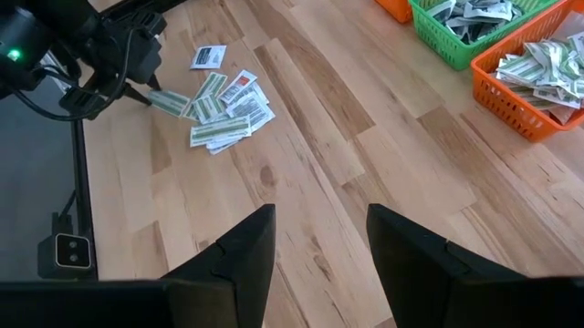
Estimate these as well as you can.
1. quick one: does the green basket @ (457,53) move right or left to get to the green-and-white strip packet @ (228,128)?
Left.
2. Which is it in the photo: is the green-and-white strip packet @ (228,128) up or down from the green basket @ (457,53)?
Down.
